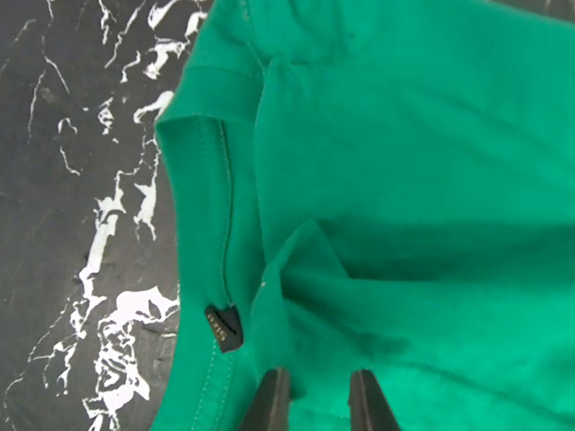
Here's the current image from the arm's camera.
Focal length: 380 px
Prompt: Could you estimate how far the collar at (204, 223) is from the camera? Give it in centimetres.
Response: 14.7 cm

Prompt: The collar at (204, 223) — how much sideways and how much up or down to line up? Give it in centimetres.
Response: 4.7 cm to the left; 0.7 cm up

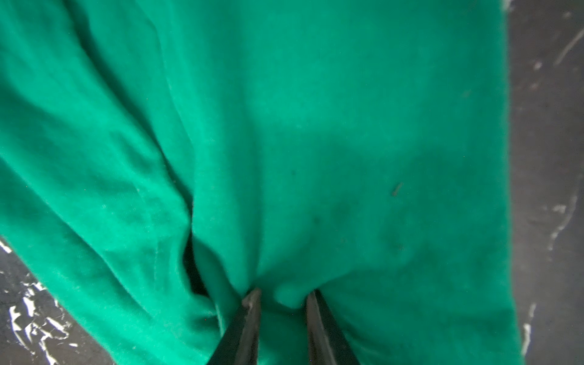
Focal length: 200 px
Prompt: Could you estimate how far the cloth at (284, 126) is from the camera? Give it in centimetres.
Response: 7.6 cm

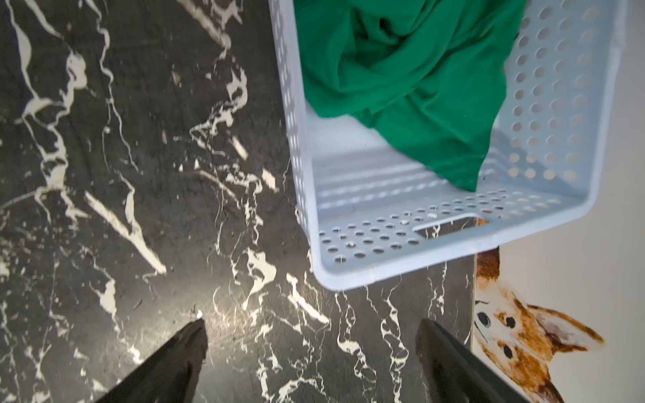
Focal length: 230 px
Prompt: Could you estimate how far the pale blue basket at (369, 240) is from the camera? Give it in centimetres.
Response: 18.4 cm

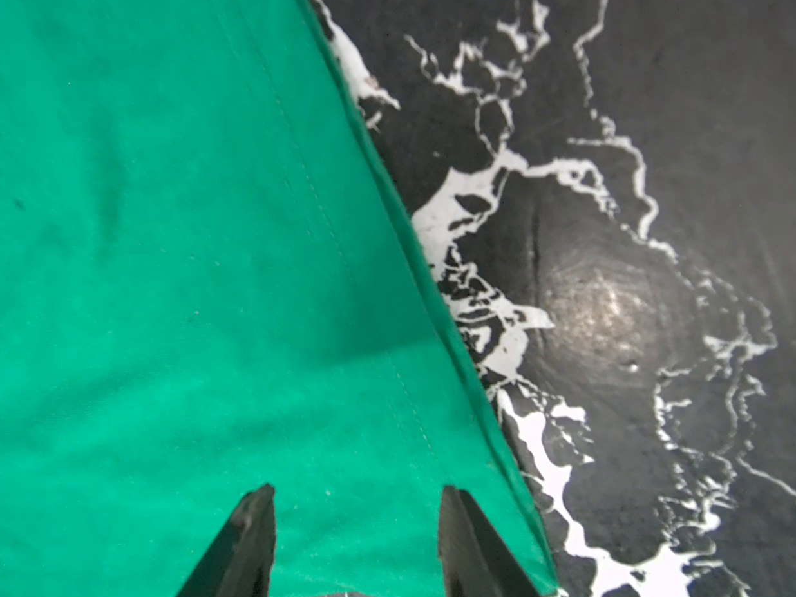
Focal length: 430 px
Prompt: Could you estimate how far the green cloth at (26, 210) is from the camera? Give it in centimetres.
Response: 13.4 cm

